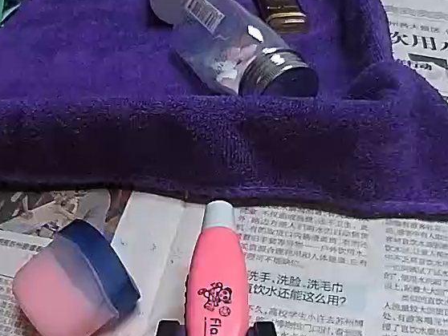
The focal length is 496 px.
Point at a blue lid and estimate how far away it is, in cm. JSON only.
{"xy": [106, 267], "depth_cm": 15.1}
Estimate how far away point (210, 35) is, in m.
0.213
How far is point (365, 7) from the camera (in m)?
0.215
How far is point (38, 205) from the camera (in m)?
0.196
